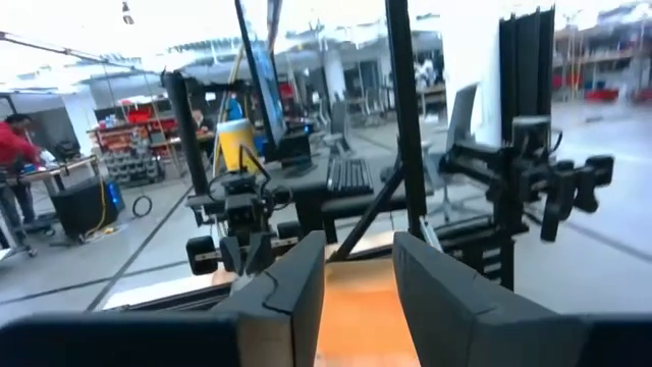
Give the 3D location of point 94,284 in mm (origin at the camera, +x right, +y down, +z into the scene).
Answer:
(-1945, 814, 2706)

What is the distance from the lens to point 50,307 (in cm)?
246.2

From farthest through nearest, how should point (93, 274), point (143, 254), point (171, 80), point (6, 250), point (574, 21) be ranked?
1. point (574, 21)
2. point (6, 250)
3. point (143, 254)
4. point (93, 274)
5. point (171, 80)

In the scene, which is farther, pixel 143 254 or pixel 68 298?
pixel 143 254

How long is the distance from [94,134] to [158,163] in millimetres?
836

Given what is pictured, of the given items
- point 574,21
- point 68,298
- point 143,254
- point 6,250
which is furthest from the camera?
point 574,21

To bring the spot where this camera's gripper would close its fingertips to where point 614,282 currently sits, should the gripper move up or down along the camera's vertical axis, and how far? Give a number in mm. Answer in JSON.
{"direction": "down", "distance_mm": 515}

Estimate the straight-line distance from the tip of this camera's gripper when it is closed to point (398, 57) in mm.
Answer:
621

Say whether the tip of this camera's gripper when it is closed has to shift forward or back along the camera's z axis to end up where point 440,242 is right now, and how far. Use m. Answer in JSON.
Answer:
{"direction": "forward", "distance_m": 0.679}

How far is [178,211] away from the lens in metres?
4.093

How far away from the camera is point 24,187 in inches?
145.78

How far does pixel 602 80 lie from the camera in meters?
4.131

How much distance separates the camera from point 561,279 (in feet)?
6.219

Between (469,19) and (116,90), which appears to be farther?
(116,90)

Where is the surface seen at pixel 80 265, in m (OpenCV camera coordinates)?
(-2.332, 0.742, 3.070)

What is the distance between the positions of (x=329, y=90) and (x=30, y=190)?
3.726 m

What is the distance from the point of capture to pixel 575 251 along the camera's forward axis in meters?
2.125

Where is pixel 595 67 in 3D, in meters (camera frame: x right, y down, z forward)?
(3.349, -1.492, 4.100)

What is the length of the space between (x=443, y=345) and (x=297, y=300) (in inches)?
1.32

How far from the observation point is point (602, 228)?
232.0 cm

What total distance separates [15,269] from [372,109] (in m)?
4.246

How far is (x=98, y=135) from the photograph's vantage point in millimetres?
4273

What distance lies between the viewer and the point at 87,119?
419.8cm

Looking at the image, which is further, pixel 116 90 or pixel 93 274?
pixel 116 90

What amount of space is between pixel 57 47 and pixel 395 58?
490.2 cm

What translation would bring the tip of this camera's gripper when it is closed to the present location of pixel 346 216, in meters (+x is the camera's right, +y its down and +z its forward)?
(0.047, 0.076, 0.941)

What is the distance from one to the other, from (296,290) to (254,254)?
0.459m
